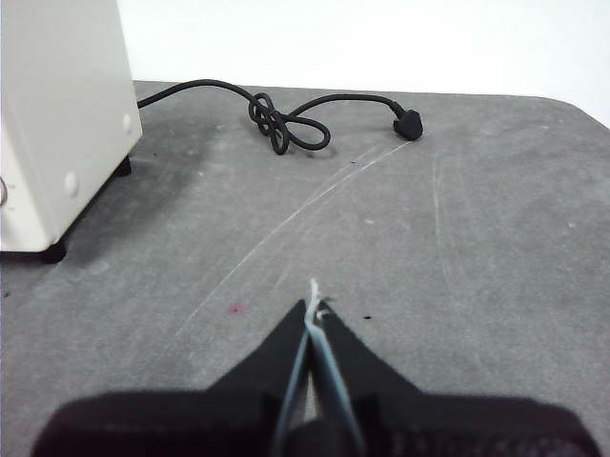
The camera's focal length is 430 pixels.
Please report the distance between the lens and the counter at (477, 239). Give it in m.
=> Roughly 0.36 metres
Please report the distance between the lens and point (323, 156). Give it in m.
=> Roughly 0.49 metres
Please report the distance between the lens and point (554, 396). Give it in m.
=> Roughly 0.24 metres
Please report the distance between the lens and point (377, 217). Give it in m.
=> Roughly 0.39 metres
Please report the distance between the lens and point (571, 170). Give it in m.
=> Roughly 0.48 metres
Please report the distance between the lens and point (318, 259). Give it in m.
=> Roughly 0.33 metres
